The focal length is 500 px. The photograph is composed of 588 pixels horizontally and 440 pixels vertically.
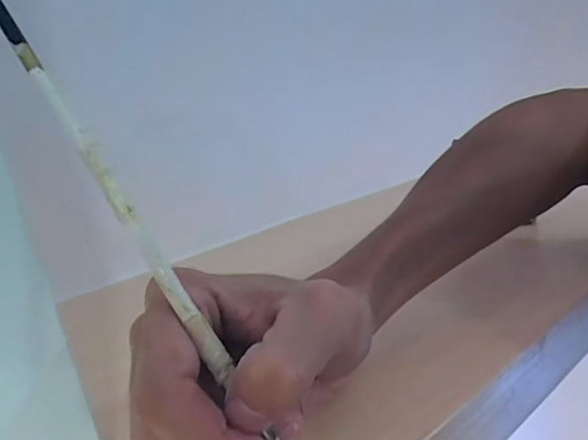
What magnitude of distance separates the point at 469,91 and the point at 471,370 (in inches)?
41.13

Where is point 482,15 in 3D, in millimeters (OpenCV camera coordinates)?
(352, -378, 931)

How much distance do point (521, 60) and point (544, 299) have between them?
3.394 feet

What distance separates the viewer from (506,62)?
1.121 metres

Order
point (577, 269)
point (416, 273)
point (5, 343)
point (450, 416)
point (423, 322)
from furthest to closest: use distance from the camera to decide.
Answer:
point (577, 269) > point (423, 322) > point (416, 273) > point (450, 416) > point (5, 343)

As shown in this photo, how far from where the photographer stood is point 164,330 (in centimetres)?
15.6

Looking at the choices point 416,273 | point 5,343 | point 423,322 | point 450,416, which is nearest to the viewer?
point 5,343

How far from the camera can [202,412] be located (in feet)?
0.470

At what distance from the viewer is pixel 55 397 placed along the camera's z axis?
0.580 feet

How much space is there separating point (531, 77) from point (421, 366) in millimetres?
1222

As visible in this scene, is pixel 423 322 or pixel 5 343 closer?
pixel 5 343

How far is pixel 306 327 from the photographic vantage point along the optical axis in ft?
0.479

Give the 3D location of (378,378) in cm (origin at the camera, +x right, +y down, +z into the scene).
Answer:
(4.1, 7.5, 22.8)

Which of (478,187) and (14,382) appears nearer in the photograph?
(14,382)

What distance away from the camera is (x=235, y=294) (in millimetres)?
174

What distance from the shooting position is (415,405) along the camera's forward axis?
207mm

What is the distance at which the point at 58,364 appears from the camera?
6.99 inches

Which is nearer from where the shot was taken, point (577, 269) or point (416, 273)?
point (416, 273)

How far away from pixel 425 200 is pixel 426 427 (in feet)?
0.375

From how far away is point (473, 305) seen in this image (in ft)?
0.938

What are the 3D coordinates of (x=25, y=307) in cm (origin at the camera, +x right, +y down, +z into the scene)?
(-8.7, 2.9, 16.8)

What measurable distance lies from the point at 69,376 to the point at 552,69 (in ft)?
4.562

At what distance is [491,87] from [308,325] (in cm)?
116.5
